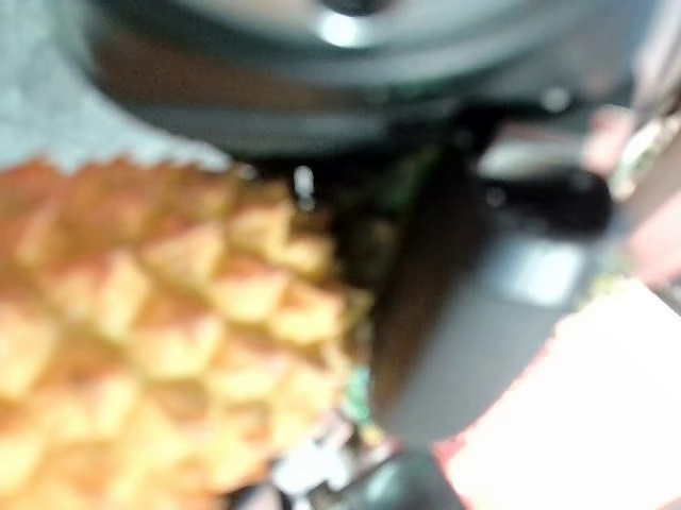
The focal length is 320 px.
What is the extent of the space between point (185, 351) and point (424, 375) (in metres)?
0.047

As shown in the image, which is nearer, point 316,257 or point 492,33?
point 492,33

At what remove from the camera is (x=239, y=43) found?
0.046 m

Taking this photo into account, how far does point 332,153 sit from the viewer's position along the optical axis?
0.063m

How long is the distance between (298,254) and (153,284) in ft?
0.101

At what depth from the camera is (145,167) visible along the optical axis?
0.080m

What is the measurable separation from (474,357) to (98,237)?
0.244 feet

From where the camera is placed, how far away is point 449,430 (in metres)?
0.072

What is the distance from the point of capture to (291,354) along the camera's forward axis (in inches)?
2.94

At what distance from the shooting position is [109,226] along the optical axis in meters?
0.065

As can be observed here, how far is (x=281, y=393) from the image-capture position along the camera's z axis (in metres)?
0.076

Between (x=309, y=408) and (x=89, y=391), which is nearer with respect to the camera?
(x=89, y=391)

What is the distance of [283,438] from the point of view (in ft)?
0.264

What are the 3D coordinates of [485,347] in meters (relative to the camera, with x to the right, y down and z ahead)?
(0.022, 0.014, 0.054)

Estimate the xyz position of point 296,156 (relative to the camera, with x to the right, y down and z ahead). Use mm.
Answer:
(-12, -23, 67)

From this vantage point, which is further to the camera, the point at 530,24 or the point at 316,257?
the point at 316,257

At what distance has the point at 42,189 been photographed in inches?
2.59

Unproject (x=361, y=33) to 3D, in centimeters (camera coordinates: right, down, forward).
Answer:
(0.1, -3.3, 4.5)

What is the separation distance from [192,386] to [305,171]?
53 mm

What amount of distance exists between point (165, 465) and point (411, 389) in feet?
0.168

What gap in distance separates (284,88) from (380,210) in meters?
0.036
